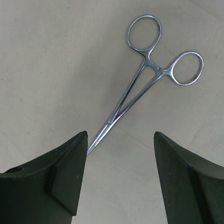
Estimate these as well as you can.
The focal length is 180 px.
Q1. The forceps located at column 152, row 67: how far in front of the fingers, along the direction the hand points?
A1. Roughly 5.9 cm

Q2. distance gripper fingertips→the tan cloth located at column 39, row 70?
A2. Roughly 10.1 cm

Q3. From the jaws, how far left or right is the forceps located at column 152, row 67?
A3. Right by 2.9 cm

